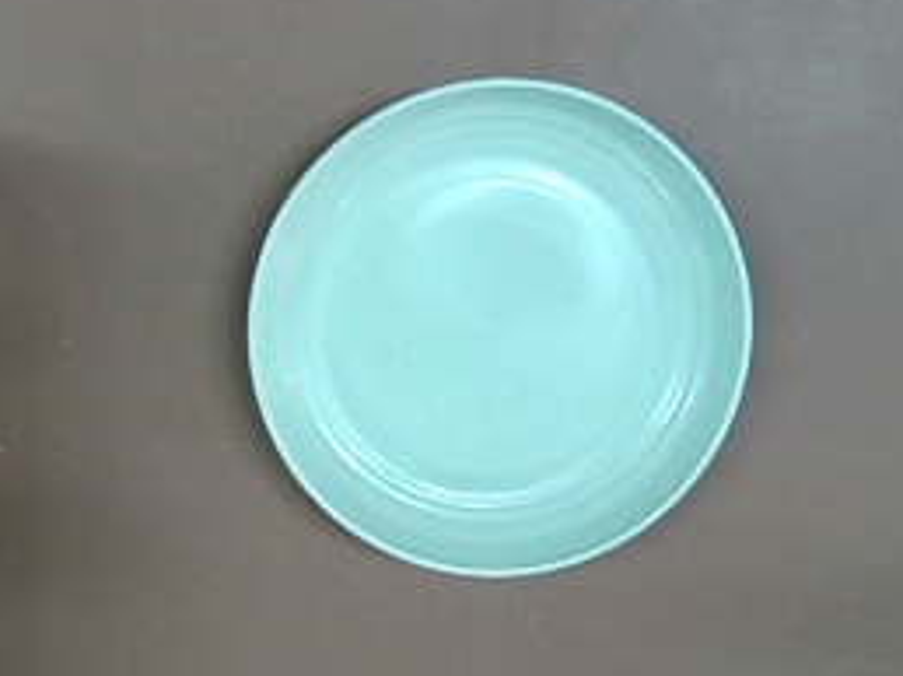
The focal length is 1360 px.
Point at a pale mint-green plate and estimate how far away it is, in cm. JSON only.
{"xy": [502, 302], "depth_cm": 55.0}
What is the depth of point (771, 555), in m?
0.571
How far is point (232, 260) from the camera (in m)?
0.558
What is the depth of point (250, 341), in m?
0.535
